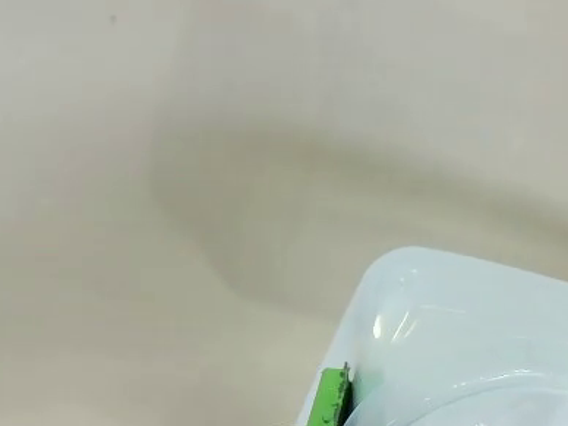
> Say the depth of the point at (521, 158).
31 cm from the camera.
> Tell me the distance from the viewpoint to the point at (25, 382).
That's 33 cm.
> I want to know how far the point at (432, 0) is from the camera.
Its depth is about 27 cm.
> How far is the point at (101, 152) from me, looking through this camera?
28 cm.
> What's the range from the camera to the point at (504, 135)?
It's 30 cm away.
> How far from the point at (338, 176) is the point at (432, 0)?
I'd say 11 cm.
